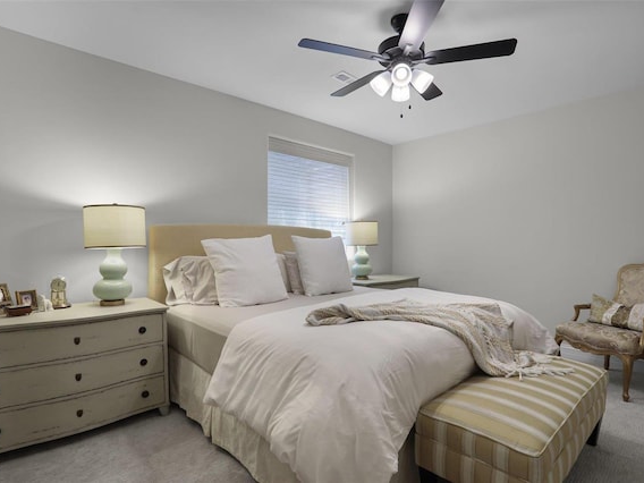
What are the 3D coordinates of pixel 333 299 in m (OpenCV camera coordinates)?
(0.09, 0.43, 2.65)

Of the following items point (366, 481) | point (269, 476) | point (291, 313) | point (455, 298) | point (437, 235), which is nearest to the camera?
point (366, 481)

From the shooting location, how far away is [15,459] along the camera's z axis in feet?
6.31

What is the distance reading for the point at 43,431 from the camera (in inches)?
77.5

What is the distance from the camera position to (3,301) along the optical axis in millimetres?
2158

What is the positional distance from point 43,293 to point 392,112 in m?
3.42

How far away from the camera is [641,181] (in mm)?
3206

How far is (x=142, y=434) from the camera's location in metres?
2.15

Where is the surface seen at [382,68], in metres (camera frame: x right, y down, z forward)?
(0.48, -1.36, 2.83)

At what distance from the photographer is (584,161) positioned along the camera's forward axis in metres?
3.50

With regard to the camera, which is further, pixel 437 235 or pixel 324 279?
pixel 437 235

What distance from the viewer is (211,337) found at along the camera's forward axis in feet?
6.84

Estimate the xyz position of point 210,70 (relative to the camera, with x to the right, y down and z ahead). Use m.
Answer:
(-0.89, -1.36, 2.90)

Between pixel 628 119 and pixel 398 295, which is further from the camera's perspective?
pixel 628 119

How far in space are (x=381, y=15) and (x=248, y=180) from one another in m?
1.91

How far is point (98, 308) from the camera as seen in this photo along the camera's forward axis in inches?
91.8

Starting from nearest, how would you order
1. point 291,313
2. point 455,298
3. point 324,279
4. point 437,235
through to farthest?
point 291,313 < point 455,298 < point 324,279 < point 437,235

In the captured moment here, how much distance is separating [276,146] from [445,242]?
2397 millimetres

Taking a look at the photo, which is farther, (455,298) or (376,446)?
(455,298)

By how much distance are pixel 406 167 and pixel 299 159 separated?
5.47 feet

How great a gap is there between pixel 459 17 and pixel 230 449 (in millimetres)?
2800

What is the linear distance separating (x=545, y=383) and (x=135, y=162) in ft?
9.97

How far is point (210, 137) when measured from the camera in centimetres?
327
